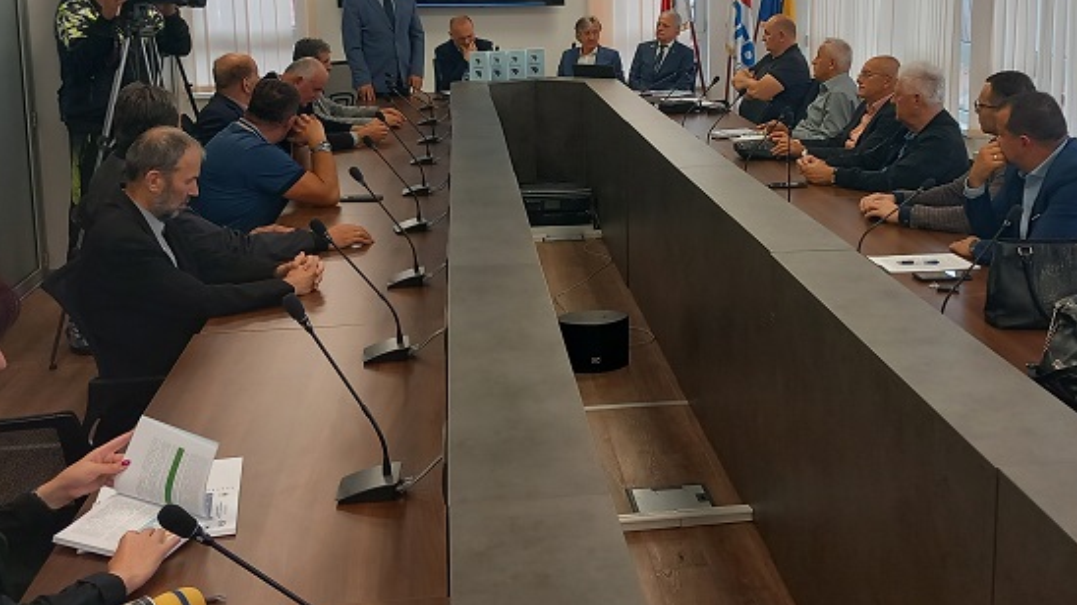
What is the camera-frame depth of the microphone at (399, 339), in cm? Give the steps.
Edge pixels: (316, 217), (376, 365)
Physical size across the view ≈ 38.7 cm
Apparent size = sqrt((376 - 316)^2 + (365 - 217)^2) = 160 px
Focal length ≈ 1230 px
Distance = focal length * physical size / apparent size = 1230 * 38.7 / 160 = 297.5 cm
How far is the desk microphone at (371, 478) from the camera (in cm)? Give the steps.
Edge pixels: (296, 295), (353, 505)
Physical size across the view ≈ 38.6 cm
Apparent size = sqrt((353 - 296)^2 + (505 - 295)^2) = 218 px
Distance = focal length * physical size / apparent size = 1230 * 38.6 / 218 = 217.8 cm
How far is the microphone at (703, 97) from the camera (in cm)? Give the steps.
Edge pixels: (714, 76), (714, 125)
Physical size across the view ≈ 27.3 cm
Apparent size = 125 - 76 = 49 px
Distance = focal length * physical size / apparent size = 1230 * 27.3 / 49 = 685.3 cm
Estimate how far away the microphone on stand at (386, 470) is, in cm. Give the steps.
Edge pixels: (296, 295), (353, 505)
Physical size across the view ≈ 38.6 cm
Apparent size = sqrt((353 - 296)^2 + (505 - 295)^2) = 218 px
Distance = focal length * physical size / apparent size = 1230 * 38.6 / 218 = 217.8 cm
